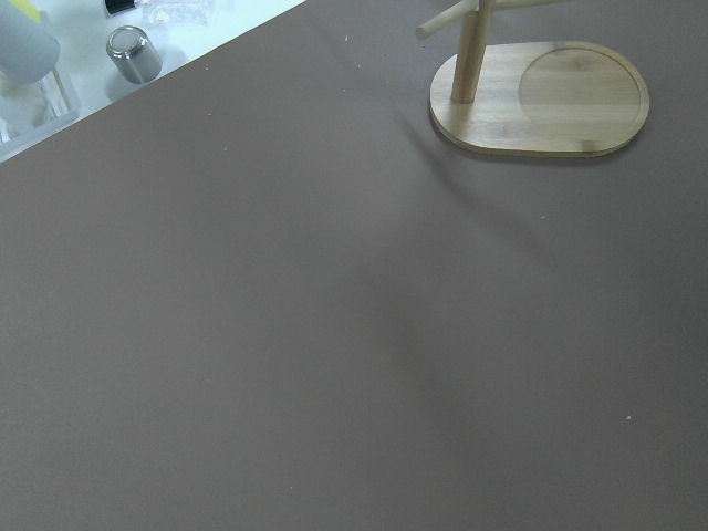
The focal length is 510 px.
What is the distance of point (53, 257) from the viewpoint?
509 mm

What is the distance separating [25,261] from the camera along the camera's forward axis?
509 mm

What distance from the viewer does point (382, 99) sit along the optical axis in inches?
21.54

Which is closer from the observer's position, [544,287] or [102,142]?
[544,287]

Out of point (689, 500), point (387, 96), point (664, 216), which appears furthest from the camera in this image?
point (387, 96)

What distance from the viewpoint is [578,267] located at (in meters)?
0.469

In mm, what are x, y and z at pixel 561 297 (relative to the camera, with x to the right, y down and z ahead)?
(185, 25, 460)

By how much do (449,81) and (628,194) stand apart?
0.211 m

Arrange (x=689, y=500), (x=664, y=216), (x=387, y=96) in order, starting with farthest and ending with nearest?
(x=387, y=96), (x=664, y=216), (x=689, y=500)

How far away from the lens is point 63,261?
0.507m

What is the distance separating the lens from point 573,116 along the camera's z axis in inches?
20.27

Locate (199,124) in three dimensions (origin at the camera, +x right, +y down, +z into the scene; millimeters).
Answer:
(-166, -155, 552)

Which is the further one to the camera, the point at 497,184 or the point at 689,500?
the point at 497,184

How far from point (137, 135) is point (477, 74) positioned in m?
0.358

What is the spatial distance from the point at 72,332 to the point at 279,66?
1.142 feet

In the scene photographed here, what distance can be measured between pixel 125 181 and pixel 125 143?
4.8cm

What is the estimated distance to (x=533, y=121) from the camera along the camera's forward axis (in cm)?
51.7

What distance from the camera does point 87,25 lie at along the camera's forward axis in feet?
2.374

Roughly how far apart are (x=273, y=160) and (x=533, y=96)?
0.274 metres

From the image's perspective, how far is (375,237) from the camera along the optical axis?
493mm

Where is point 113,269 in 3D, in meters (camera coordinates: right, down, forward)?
(-0.234, 0.001, 0.500)

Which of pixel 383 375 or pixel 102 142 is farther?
pixel 102 142

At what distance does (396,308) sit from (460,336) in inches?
2.44
